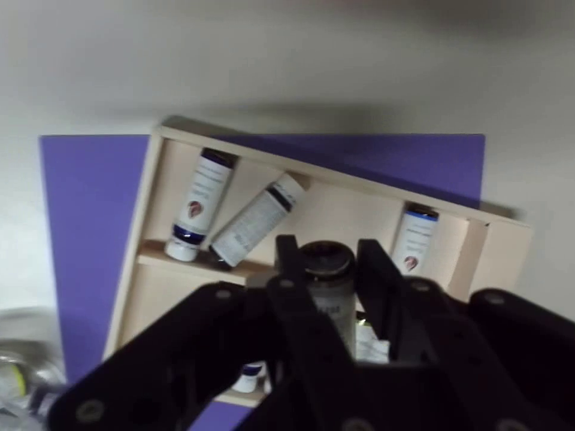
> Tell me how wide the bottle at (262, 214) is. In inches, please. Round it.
1 inch
